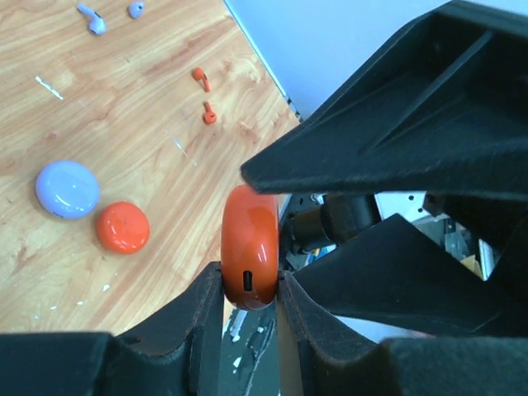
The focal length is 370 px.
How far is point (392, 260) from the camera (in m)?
0.167
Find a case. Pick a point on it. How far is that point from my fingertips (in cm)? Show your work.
Where the fingertips would meet: at (248, 272), depth ≈ 14.9 cm
Case: at (249, 243), depth ≈ 12.0 cm
Ahead = object depth - fingertip depth = 12.0 - 14.9 = -2.9 cm
Right of the fingertips ≈ 0.1 cm
Down from the fingertips ≈ -1.3 cm
Total distance = √(ahead² + right² + down²) = √((-2.9)² + 0.1² + (-1.3)²) = 3.2 cm
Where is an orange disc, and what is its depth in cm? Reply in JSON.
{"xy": [121, 227], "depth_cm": 32.5}
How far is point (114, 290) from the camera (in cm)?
32.6
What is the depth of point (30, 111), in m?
0.308
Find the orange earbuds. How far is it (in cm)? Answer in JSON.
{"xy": [209, 114], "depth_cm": 47.9}
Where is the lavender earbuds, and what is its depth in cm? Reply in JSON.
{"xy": [93, 15], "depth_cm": 37.1}
